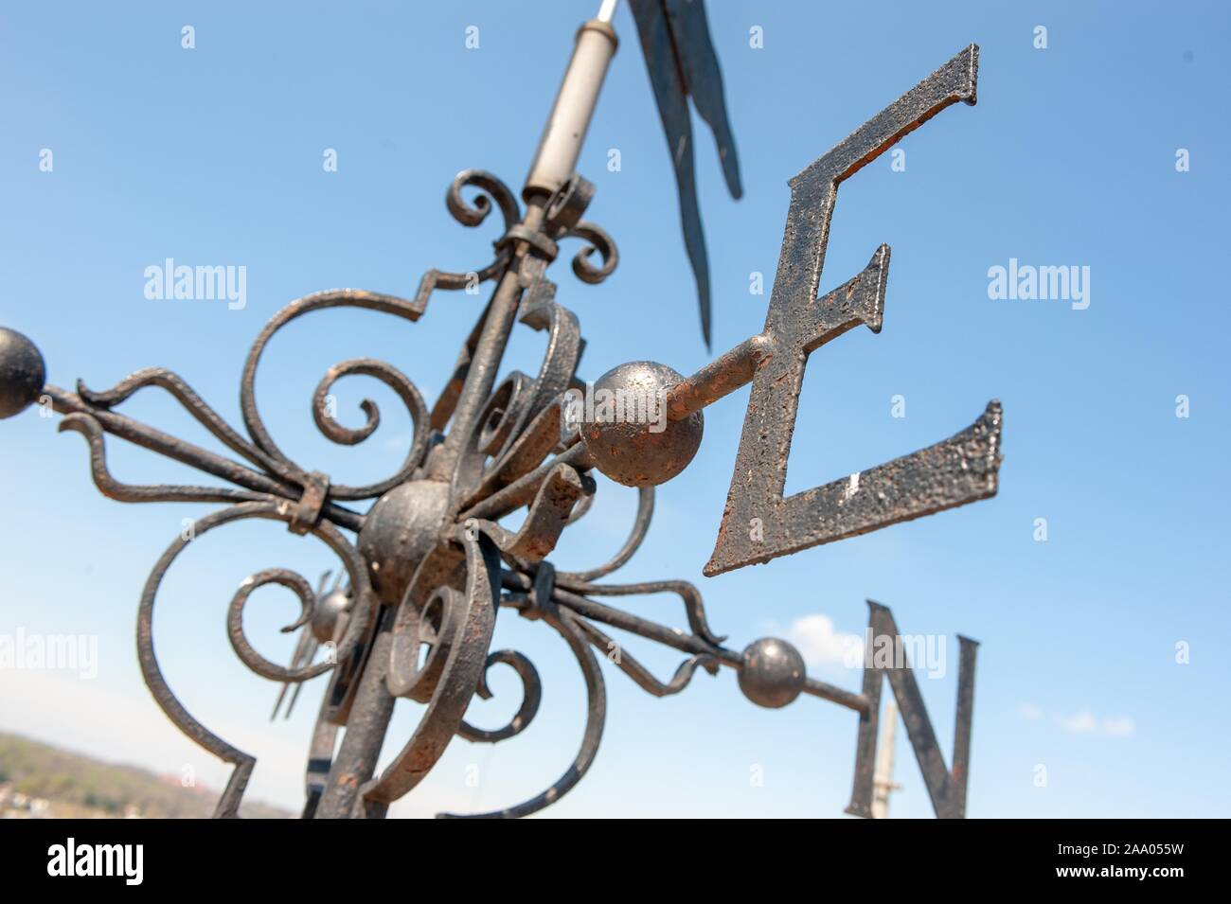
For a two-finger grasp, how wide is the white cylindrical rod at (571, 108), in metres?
That'd be about 0.037 metres.
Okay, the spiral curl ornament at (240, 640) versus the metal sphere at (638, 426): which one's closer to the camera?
The metal sphere is nearer the lens.
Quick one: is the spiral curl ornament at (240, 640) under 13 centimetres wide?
no
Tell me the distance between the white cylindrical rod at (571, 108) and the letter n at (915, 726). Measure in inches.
32.2 inches or so.
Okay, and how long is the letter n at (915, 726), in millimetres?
Estimated 255 millimetres.
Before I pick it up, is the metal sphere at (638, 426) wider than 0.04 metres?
yes
